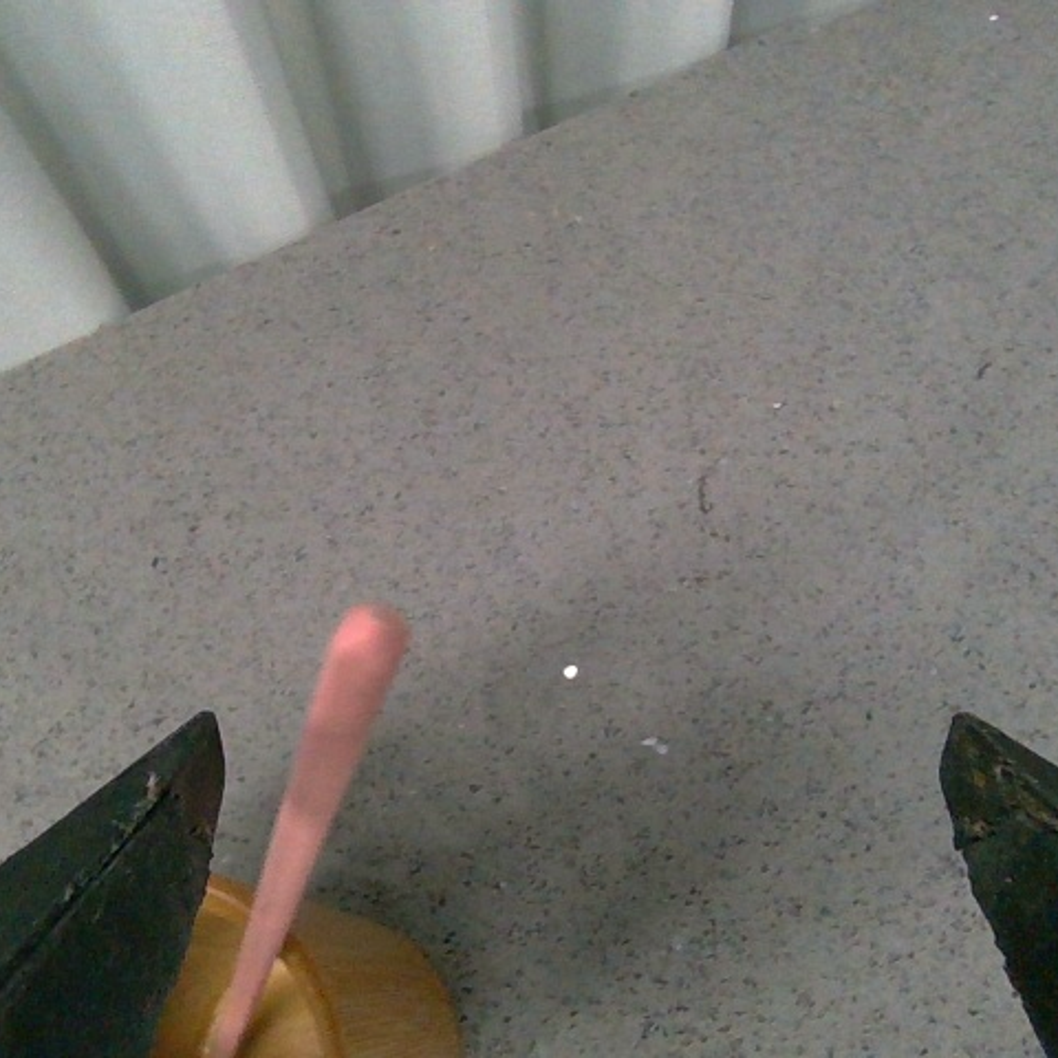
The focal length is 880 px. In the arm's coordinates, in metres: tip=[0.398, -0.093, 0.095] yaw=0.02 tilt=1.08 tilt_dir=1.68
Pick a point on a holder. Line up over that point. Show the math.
Holder: at (311, 999)
Going straight down, the gripper lands at: (612, 945)
Offset right in the image ≈ -0.049 m
Offset up in the image ≈ -0.023 m
Image right, in the arm's axes = (cos(yaw), sin(yaw)) = (cos(0.02), sin(0.02)) = (1.000, 0.020)
Image up, in the arm's axes = (-sin(yaw), cos(yaw)) = (-0.020, 1.000)
Move = offset right × image right + offset up × image up = -0.049 × (1.000, 0.020) + (-0.023) × (-0.020, 1.000) = (-0.049, -0.024) m
New position = tip + move = (0.398, -0.093) + (-0.049, -0.024) = (0.349, -0.117) m
Length of the move = √((-0.049)² + (-0.024)²) = 0.055 m
Lined up already (within 0.02 m)? 0.055 ≥ 0.02, so no
